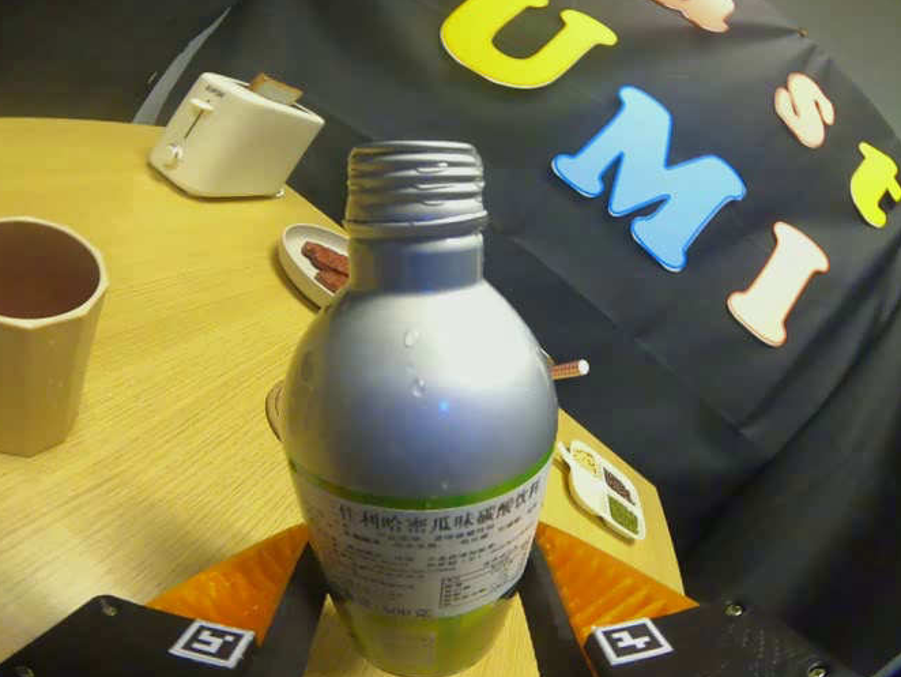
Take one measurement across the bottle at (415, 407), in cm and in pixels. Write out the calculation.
Real size: about 5.9 cm
Endpoints: (286, 450), (546, 365)
Apparent size = sqrt((546 - 286)^2 + (450 - 365)^2) = 274 px
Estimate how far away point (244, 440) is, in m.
0.282
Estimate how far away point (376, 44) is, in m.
0.705
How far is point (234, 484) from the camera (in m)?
0.248
